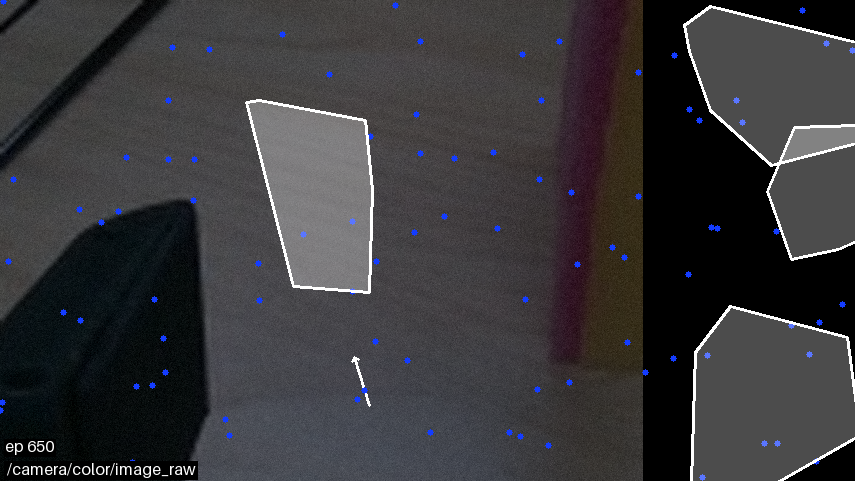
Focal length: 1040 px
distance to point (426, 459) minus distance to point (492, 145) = -5.2 cm
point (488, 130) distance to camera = 26.1 cm
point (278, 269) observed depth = 24.1 cm
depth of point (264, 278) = 23.9 cm
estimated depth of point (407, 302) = 23.1 cm
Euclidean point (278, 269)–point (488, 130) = 6.6 cm
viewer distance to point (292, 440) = 21.2 cm
